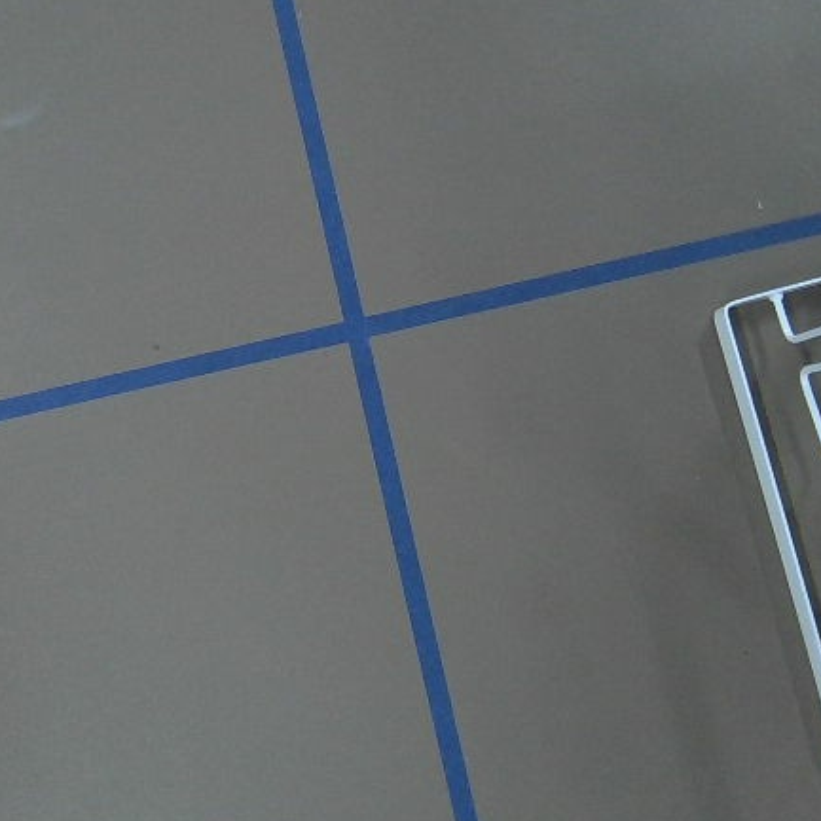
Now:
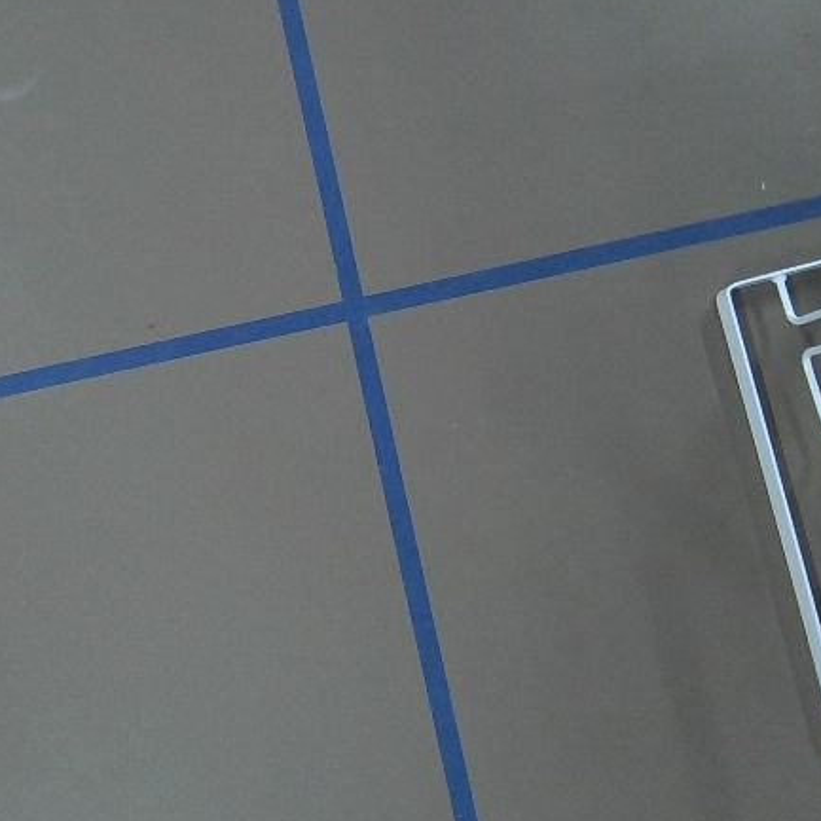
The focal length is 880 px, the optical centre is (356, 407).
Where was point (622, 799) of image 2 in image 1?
[625, 814]
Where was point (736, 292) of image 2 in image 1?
[734, 311]
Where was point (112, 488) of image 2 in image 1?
[118, 508]
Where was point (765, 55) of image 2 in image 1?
[761, 75]
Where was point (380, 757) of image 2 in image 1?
[384, 773]
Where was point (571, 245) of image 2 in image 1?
[570, 265]
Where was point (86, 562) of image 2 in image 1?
[92, 581]
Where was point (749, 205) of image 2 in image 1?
[747, 224]
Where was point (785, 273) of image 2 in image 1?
[782, 292]
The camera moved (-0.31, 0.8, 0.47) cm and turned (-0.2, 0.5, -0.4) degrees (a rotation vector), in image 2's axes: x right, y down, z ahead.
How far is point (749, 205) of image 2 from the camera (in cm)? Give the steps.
In image 1: (747, 224)
Lens distortion: small
Without the rotation = (747, 224) rotated by (0.2, -0.5, 0.4) degrees = (739, 224)
Parallax in y = 224 - 205 = 19 px
Pixels from centre = 224 - 407 = -183 px
Depth = (focal length * move down - pixels from centre * move ahead) / parallax = (880 * 0.8 - (-183) * 0.47) / 19 = (704 - (-86.01)) / 19 = 790.01 / 19 = 41.6 cm
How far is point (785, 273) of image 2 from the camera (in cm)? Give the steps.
In image 1: (782, 292)
Lens distortion: small
Without the rotation = (782, 292) rotated by (0.2, -0.5, 0.4) degrees = (774, 292)
Parallax in y = 292 - 273 = 19 px
Pixels from centre = 292 - 407 = -115 px
Depth = (focal length * move down - pixels from centre * move ahead) / parallax = (880 * 0.8 - (-115) * 0.47) / 19 = (704 - (-54.05)) / 19 = 758.05 / 19 = 39.9 cm
